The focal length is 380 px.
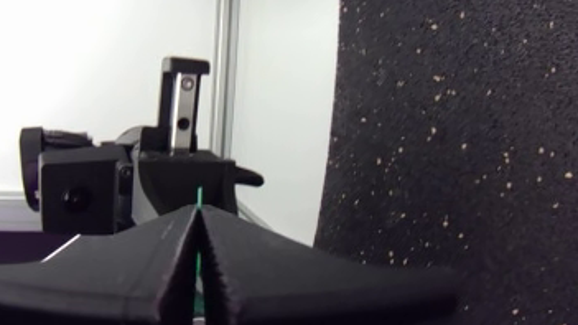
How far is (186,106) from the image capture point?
177mm

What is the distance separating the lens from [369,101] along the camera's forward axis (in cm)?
42.9

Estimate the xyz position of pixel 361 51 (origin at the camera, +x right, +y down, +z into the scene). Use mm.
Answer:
(90, -128, 431)

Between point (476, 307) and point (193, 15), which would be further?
point (193, 15)

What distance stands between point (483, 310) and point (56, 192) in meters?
0.359

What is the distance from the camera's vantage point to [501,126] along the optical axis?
28.7 cm

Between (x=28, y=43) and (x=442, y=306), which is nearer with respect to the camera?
(x=442, y=306)

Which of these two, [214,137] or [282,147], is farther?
[214,137]

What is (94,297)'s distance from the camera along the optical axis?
3.8 cm

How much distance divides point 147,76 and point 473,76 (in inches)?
24.51

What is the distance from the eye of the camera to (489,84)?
29.3cm

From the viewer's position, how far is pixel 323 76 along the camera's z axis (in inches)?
20.43

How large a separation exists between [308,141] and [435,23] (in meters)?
0.278

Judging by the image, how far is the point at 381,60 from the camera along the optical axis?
0.405m

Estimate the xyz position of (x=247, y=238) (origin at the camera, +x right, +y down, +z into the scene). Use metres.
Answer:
(-0.008, 0.015, 0.075)

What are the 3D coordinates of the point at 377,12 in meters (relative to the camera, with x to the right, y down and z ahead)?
(0.108, -0.165, 0.398)

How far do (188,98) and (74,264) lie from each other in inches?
5.46

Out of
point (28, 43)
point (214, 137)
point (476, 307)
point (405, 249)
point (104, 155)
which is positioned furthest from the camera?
point (214, 137)

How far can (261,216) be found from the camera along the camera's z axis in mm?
705

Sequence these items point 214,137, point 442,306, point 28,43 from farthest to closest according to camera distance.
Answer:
point 214,137
point 28,43
point 442,306

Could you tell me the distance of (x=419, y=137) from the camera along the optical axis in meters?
0.370

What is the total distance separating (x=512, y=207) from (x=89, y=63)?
72.5 cm

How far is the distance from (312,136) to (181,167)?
40.0cm
